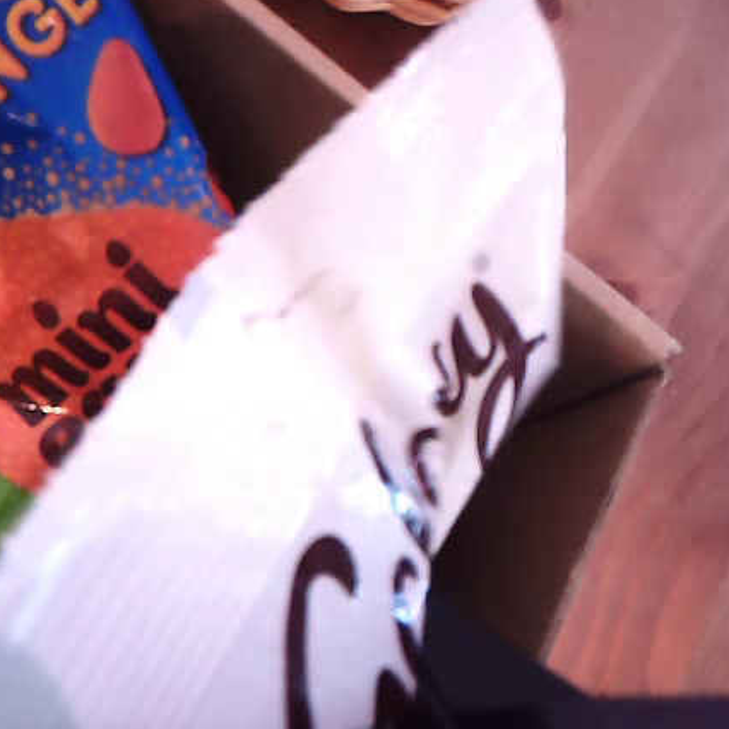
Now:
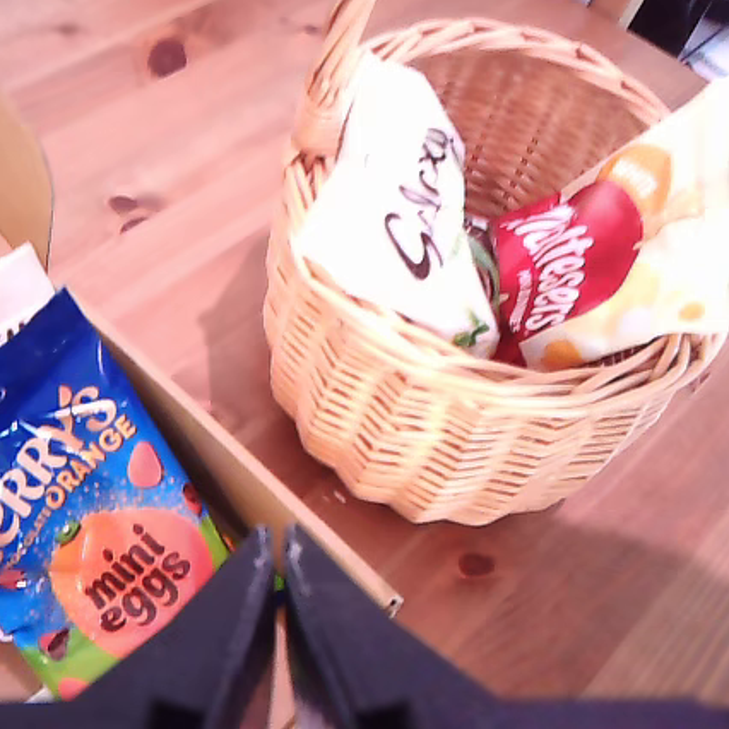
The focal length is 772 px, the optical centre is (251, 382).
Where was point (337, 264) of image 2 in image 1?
out of view
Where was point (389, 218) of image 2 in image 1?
out of view
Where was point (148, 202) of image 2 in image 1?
out of view
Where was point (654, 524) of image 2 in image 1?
out of view
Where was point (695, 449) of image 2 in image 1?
out of view
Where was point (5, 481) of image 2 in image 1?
out of view
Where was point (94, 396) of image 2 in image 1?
out of view
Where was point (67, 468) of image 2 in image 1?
out of view
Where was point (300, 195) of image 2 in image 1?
out of view
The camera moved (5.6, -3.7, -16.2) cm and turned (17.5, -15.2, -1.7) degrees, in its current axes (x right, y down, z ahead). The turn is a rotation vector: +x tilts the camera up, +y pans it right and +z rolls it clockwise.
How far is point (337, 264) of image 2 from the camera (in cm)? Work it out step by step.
Match in image 1: out of view, so can't triangulate
Depth: about 27.8 cm
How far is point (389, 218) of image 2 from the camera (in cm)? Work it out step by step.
Match in image 1: out of view, so can't triangulate
Depth: about 29.1 cm
